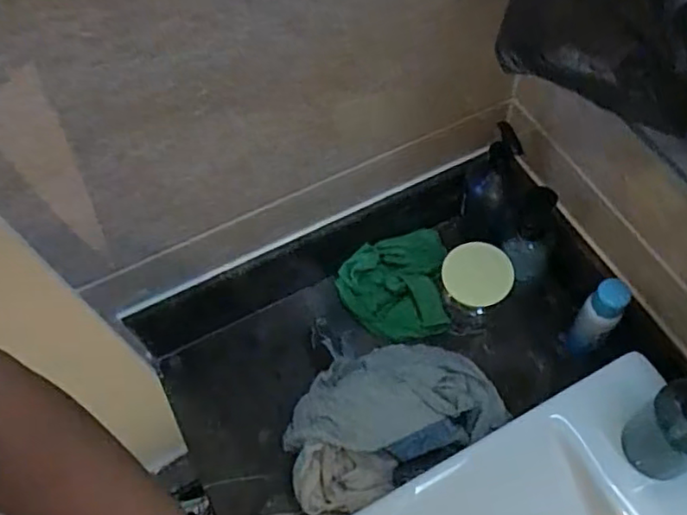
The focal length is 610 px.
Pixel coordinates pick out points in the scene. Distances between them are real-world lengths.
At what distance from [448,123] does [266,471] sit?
463mm

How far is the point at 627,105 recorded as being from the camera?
0.43 m

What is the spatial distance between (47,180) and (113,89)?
93mm

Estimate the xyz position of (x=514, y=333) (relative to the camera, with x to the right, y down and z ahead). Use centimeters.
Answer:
(22.4, 10.0, 78.3)

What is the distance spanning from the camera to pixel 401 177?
76.7 centimetres

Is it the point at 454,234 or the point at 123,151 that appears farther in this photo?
the point at 454,234

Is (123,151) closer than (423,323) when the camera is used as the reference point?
Yes

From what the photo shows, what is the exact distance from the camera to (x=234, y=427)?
0.74 m

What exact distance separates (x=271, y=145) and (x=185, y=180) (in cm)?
8.9

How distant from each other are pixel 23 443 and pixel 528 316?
1.919ft

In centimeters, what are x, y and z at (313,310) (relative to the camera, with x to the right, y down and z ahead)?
(-3.9, 7.1, 81.6)

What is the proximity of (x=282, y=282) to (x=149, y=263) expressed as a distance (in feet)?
0.60

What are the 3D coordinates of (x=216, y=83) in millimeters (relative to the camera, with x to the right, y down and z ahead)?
(-105, -146, 536)

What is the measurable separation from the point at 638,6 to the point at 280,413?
1.872 ft

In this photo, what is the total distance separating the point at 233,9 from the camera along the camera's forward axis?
492 mm

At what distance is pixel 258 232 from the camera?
2.346 feet

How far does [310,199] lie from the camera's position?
0.71m

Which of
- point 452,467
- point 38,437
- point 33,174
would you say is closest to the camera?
point 38,437

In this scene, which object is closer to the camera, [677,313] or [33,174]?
[33,174]

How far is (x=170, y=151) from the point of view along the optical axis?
552 mm

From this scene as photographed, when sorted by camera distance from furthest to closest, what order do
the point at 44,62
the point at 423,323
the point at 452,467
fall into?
the point at 423,323 > the point at 452,467 > the point at 44,62

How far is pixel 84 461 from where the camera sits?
0.41 m

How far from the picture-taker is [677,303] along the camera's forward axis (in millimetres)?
640
